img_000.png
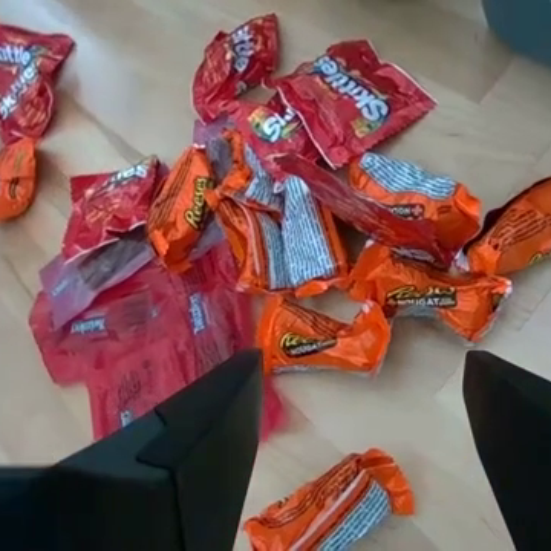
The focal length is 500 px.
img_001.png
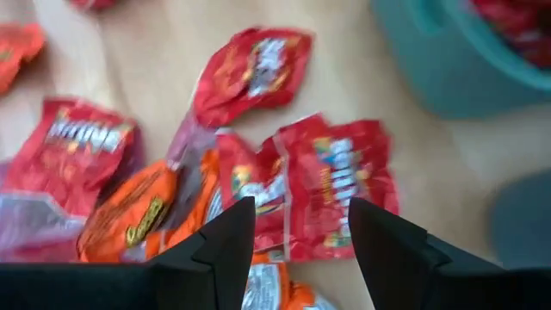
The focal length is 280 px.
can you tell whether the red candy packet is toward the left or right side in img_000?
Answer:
right
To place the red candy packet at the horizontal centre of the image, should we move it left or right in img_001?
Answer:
right
